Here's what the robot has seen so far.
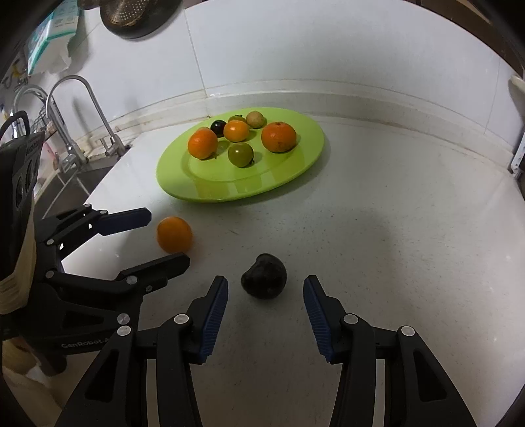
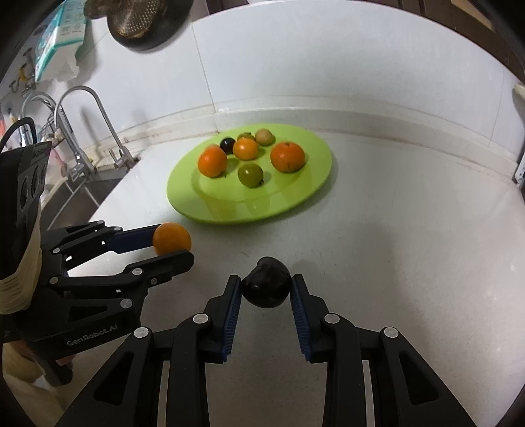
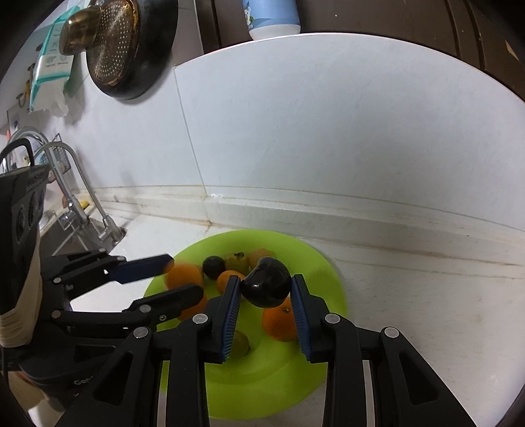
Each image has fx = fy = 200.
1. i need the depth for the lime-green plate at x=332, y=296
Approx. 17.4 cm.
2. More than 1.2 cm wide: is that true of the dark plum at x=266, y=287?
Yes.
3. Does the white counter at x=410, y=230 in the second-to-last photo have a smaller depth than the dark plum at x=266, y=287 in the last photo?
No.
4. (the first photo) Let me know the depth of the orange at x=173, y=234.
Approx. 15.1 cm.
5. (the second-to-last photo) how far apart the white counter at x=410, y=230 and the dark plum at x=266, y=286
Approx. 16.0 cm.
